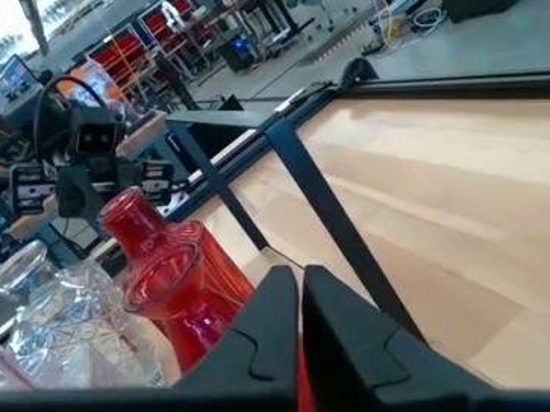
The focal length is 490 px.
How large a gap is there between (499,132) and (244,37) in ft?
13.65

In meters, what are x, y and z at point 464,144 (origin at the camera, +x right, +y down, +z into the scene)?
(0.170, -0.055, 0.457)

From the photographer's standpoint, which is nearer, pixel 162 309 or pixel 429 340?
pixel 162 309

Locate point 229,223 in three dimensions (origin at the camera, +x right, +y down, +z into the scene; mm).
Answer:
(-57, 21, 612)

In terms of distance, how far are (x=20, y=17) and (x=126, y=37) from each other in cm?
80.1

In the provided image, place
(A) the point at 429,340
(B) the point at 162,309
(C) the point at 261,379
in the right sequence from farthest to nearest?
1. (A) the point at 429,340
2. (B) the point at 162,309
3. (C) the point at 261,379

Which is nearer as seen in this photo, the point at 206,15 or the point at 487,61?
the point at 487,61

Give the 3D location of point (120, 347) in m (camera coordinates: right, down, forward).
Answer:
(-0.094, 0.086, 0.294)

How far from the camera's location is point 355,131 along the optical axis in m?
0.62

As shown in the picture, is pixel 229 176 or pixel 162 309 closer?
pixel 162 309

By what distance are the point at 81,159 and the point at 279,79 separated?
3.62 meters

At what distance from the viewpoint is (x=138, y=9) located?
13.096 feet

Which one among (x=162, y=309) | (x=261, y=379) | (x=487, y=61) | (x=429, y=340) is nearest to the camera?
(x=261, y=379)

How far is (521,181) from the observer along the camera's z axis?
1.224ft

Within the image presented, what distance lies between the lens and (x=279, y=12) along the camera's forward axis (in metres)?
4.38

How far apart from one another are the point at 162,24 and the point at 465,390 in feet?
14.47

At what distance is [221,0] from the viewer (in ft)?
13.80

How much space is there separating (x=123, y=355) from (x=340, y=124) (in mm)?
458

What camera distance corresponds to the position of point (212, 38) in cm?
424.6

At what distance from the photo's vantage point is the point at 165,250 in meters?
0.28

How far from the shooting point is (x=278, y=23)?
439.5cm

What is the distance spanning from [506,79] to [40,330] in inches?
17.95

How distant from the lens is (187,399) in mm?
35
